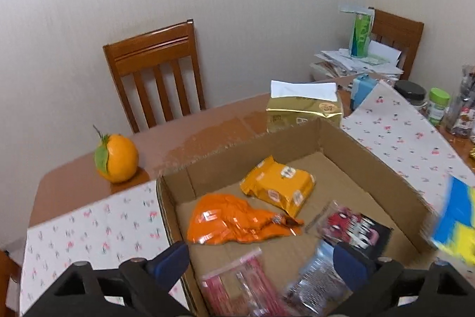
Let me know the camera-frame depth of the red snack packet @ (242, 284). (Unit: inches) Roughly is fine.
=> Relative to the camera, the red snack packet @ (242, 284) sits at a depth of 9 in.
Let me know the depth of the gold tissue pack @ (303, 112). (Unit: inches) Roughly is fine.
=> Relative to the camera, the gold tissue pack @ (303, 112) sits at a depth of 17 in.
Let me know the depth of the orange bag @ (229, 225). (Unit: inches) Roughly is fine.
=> Relative to the camera, the orange bag @ (229, 225) sits at a depth of 12 in.
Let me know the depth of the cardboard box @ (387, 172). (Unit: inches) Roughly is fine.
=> Relative to the camera, the cardboard box @ (387, 172) sits at a depth of 11 in.
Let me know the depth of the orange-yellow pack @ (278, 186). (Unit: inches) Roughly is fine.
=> Relative to the camera, the orange-yellow pack @ (278, 186) sits at a depth of 13 in.
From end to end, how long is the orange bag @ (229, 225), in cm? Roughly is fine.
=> The physical length of the orange bag @ (229, 225) comes to roughly 14 cm.
